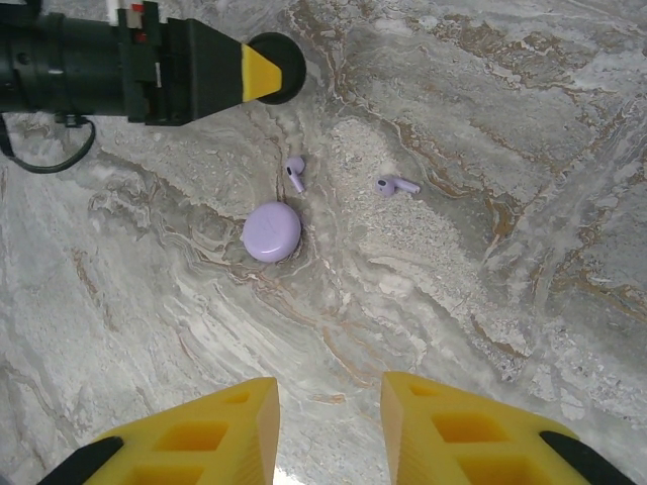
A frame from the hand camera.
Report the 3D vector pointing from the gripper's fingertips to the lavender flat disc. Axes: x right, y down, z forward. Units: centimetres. (-4.3, -4.4, 21.6)
